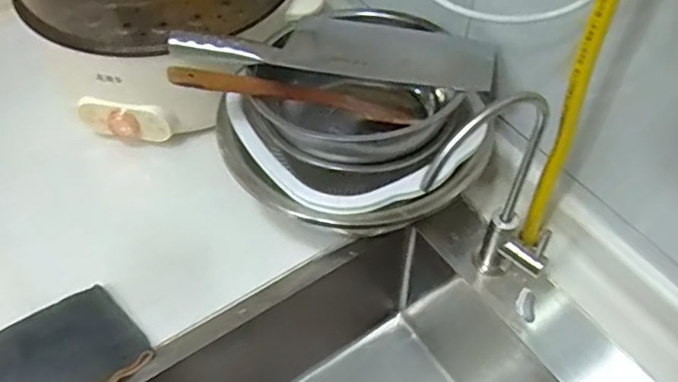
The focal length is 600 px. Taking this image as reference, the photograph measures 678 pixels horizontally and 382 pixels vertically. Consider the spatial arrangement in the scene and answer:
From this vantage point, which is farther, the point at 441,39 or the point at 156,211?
the point at 156,211

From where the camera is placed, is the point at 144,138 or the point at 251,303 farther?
the point at 144,138

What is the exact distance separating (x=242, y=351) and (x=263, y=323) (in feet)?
0.14

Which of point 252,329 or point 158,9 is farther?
point 252,329

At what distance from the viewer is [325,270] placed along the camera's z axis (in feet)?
2.17

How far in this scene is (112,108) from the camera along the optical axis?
28.20 inches

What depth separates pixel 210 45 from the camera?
24.11 inches

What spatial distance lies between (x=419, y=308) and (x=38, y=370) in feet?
1.52

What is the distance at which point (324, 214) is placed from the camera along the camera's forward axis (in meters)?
0.59

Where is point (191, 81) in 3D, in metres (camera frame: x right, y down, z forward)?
(-0.138, -0.102, 0.561)

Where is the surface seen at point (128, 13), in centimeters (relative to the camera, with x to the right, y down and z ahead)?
(-23.0, -19.5, 65.9)

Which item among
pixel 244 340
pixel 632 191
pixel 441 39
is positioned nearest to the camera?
pixel 632 191

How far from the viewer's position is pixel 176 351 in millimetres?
596

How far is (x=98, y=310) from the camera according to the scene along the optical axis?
609mm

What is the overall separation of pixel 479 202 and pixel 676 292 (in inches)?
9.14

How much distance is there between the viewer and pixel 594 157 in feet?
1.95

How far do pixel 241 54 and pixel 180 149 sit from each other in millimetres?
205

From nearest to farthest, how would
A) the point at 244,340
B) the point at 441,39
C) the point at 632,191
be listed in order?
the point at 632,191 < the point at 441,39 < the point at 244,340

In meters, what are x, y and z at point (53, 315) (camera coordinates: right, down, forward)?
(-0.289, 0.126, 0.609)

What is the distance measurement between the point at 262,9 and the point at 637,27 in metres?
0.41

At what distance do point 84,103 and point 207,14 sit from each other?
0.602ft

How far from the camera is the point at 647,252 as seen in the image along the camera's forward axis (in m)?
0.60

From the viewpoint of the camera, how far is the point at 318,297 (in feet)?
2.53
